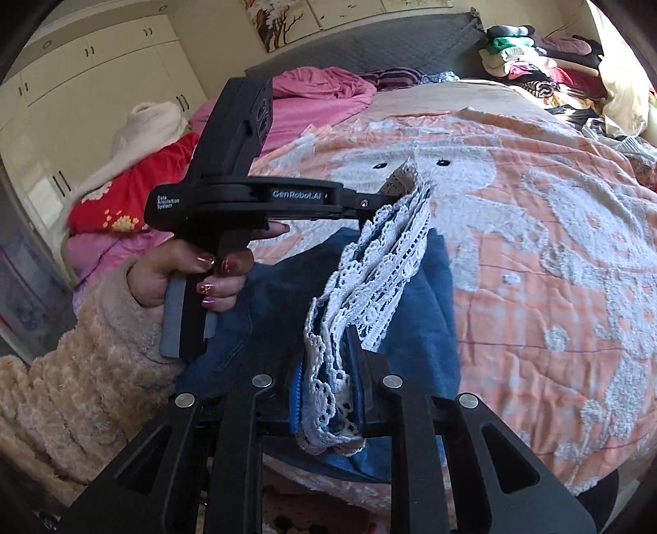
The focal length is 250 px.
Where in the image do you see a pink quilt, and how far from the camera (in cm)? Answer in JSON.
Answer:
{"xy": [316, 95], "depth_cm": 81.5}

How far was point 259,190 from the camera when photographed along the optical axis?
12.1 centimetres

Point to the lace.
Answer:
(369, 287)

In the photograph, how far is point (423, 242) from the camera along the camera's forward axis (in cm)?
15.1

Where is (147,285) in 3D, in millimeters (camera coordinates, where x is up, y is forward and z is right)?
(-11, 145, -126)

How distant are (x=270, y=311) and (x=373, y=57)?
7.002ft

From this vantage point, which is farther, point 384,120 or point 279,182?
point 384,120

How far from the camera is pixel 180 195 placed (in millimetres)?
121

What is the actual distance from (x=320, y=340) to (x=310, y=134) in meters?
0.806

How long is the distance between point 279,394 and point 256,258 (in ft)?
0.945

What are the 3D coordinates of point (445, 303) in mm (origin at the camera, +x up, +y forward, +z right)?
(-26, 183, 94)

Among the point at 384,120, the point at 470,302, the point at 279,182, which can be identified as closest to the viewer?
the point at 279,182

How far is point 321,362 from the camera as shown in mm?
93

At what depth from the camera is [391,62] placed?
1406 mm

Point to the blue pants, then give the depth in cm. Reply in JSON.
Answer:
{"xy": [415, 311], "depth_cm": 17.3}

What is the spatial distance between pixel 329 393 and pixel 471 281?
0.174 meters

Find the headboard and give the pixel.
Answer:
(369, 49)

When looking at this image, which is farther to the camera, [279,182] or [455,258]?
[455,258]

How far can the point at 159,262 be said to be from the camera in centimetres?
14.1

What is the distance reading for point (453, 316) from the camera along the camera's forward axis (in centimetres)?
17.7

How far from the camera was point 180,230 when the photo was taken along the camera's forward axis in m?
0.138
